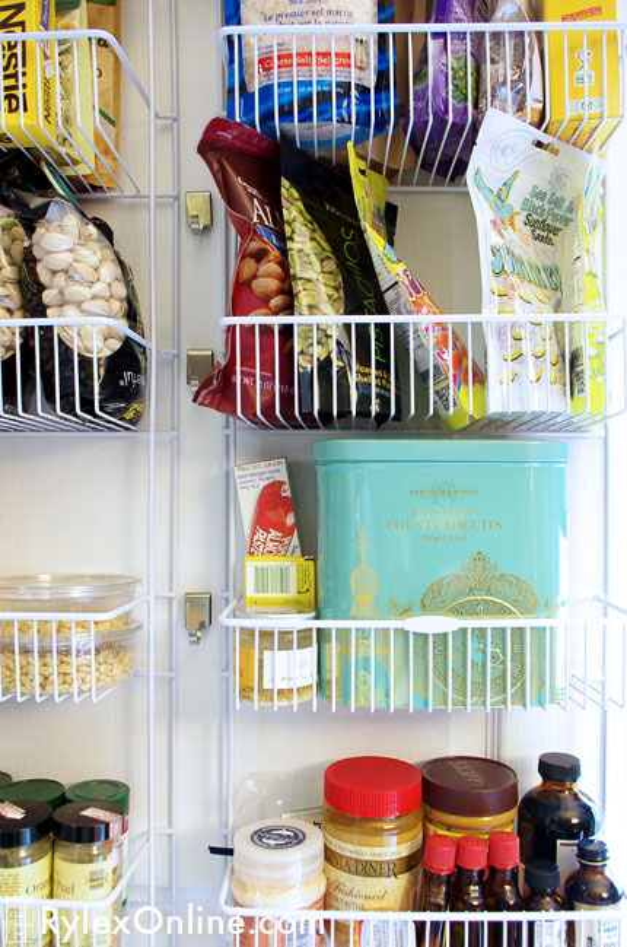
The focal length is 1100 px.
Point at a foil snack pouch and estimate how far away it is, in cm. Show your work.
Position in the image: (524, 259)
Endpoints: (521, 121), (527, 410)
Size in pixels = √((527 − 521)² + (410 − 121)²) = 289 px
Actual size ≈ 23.6 cm
Distance = focal length × actual size ÷ size in pixels = 1100 × 23.6 ÷ 289 = 89.8 cm
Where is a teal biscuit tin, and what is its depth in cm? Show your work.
Position in the image: (442, 568)
Endpoints: (436, 442), (448, 705)
Size in pixels = √((448 − 436)² + (705 − 442)²) = 263 px
Actual size ≈ 21.6 cm
Distance = focal length × actual size ÷ size in pixels = 1100 × 21.6 ÷ 263 = 90.3 cm
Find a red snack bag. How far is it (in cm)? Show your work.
Position in the image: (252, 279)
Endpoints: (241, 124), (258, 422)
Size in pixels = √((258 − 241)² + (422 − 124)²) = 298 px
Actual size ≈ 24.7 cm
Distance = focal length × actual size ÷ size in pixels = 1100 × 24.7 ÷ 298 = 91.2 cm
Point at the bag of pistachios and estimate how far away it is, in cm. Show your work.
Position in the image: (334, 294)
Endpoints: (290, 145), (363, 419)
Size in pixels = √((363 − 290)² + (419 − 145)²) = 284 px
Actual size ≈ 23.5 cm
Distance = focal length × actual size ÷ size in pixels = 1100 × 23.5 ÷ 284 = 91.0 cm
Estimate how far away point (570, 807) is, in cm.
92.4
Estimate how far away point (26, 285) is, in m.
0.91
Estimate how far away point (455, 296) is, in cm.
102.0
